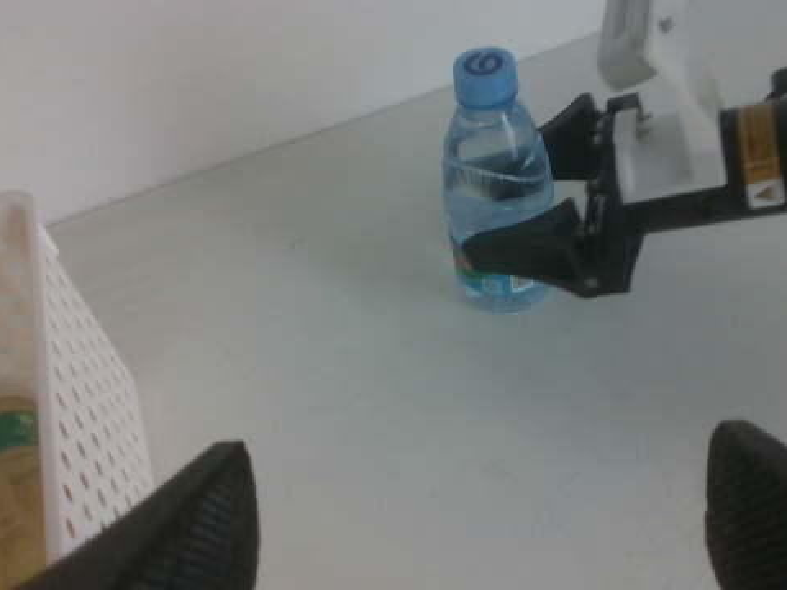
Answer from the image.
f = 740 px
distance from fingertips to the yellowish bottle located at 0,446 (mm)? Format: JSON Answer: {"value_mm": 359}
